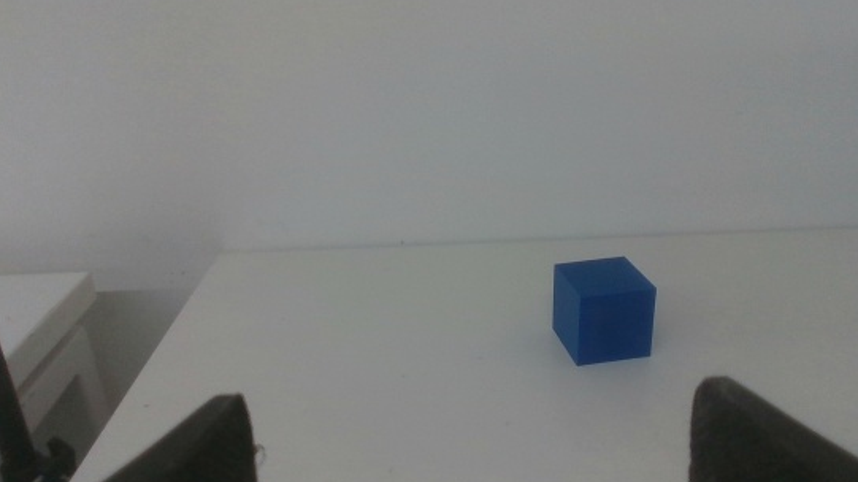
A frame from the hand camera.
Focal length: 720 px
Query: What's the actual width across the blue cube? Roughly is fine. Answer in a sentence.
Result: That'd be about 3 inches.
